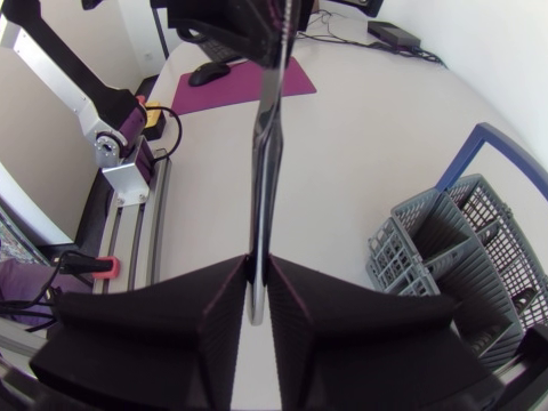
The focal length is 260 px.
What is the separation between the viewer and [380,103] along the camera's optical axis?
52.9 centimetres

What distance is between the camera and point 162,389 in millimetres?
31

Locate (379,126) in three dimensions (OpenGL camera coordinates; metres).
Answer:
(0.215, 0.157, -0.477)

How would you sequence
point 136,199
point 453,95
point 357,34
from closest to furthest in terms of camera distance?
point 136,199 → point 453,95 → point 357,34

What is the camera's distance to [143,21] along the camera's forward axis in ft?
6.066

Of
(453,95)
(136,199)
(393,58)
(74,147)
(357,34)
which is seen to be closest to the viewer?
(136,199)

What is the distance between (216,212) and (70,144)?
4.782 ft

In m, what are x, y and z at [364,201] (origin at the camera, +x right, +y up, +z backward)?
(0.135, 0.005, -0.370)

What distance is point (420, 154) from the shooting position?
42.3cm

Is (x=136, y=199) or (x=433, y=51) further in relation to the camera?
(x=433, y=51)

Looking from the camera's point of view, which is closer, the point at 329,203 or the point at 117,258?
the point at 117,258

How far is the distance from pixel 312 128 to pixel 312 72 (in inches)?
10.32

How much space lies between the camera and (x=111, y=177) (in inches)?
12.57

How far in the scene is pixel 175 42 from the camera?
84.84 inches

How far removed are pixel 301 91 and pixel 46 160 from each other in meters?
1.350

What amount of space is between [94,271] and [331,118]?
1.609ft

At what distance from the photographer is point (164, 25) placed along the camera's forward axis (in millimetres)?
1964

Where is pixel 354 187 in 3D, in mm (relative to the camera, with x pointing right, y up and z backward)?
(124, 26, -387)

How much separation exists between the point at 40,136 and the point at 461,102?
179.9 centimetres

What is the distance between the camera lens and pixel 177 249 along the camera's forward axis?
1.118ft

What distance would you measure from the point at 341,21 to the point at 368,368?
4.592 feet

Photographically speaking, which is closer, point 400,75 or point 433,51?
point 400,75

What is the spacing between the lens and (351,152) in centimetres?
43.5
